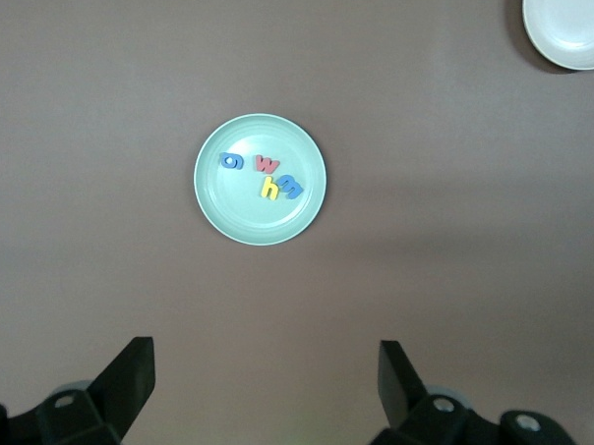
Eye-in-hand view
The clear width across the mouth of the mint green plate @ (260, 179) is 19 cm.
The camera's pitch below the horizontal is 79 degrees.
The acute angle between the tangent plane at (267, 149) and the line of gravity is 90 degrees.
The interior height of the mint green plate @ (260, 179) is 2 cm.
